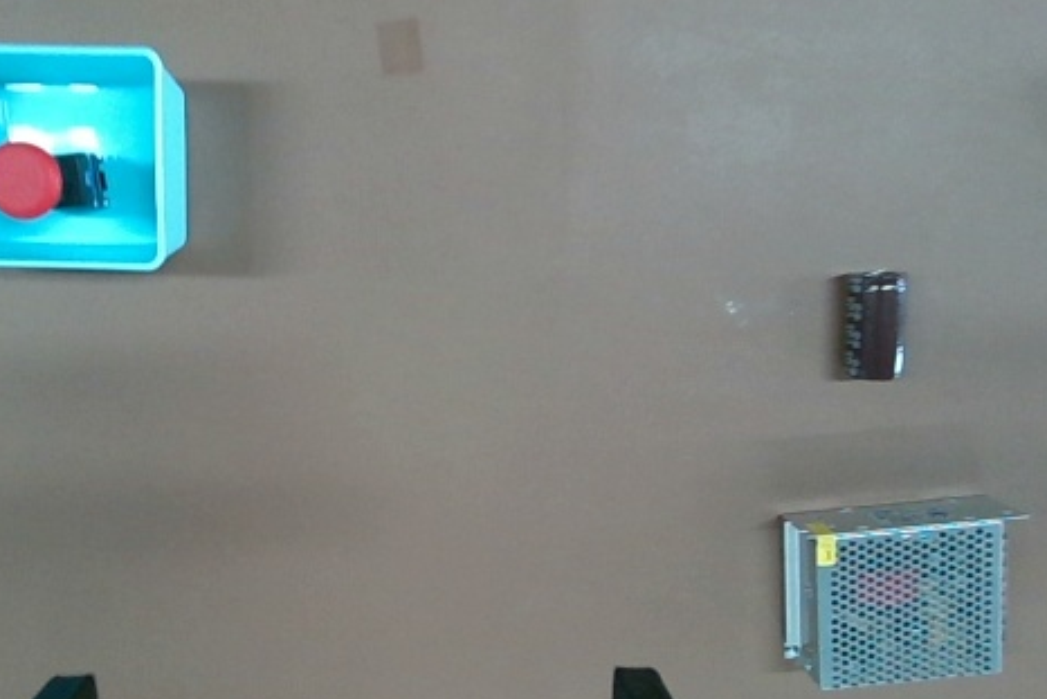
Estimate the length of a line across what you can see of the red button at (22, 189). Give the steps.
True span ≈ 3.7 cm
Opposite edges: (22, 142), (22, 219)
Span in the image = 219 − 142 = 77 px
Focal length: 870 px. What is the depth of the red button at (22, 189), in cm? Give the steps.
Distance = focal length × true span / span in the image = 870 × 3.7 / 77 = 41.8 cm
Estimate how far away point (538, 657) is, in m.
0.556
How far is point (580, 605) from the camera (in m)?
0.550
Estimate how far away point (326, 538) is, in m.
0.542
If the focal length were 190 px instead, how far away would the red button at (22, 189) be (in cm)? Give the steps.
Distance = focal length × true span / span in the image = 190 × 3.7 / 77 = 9.1 cm
